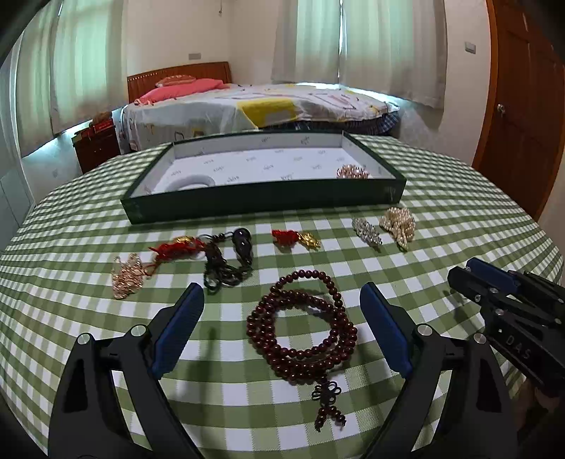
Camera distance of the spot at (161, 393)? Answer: Its depth is about 43mm.
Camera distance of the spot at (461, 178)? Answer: Its depth is about 349mm.
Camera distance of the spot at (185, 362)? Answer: Its depth is about 106mm.
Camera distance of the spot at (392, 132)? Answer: Its depth is about 1508mm.
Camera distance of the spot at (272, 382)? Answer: Its depth is about 101mm.
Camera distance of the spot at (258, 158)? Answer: Its depth is about 349mm.
